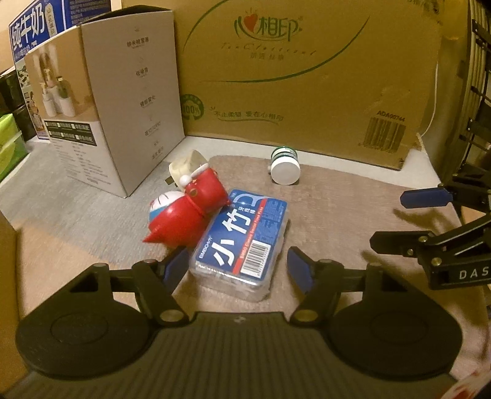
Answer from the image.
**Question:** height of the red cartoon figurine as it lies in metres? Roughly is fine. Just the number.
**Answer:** 0.06

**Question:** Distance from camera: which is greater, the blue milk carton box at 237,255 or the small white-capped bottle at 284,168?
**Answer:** small white-capped bottle

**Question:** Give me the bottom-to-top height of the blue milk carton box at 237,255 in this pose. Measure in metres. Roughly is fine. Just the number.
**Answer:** 0.03

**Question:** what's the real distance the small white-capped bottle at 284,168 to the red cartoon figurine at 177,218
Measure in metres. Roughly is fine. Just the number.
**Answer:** 0.12

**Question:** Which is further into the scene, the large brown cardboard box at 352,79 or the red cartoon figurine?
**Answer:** large brown cardboard box

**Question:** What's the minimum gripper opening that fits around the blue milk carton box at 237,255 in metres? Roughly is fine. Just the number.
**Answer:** 0.05

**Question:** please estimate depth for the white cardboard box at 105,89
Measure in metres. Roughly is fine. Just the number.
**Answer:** 0.15

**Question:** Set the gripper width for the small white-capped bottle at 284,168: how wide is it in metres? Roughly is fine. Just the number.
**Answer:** 0.03

